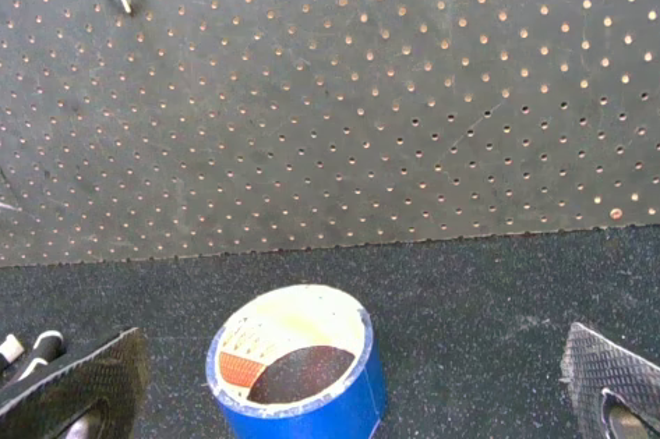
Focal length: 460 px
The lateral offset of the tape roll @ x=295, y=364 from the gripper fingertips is 1.6 in to the left.
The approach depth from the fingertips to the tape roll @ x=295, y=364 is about 5.1 in.
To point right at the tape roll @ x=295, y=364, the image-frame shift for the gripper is down.
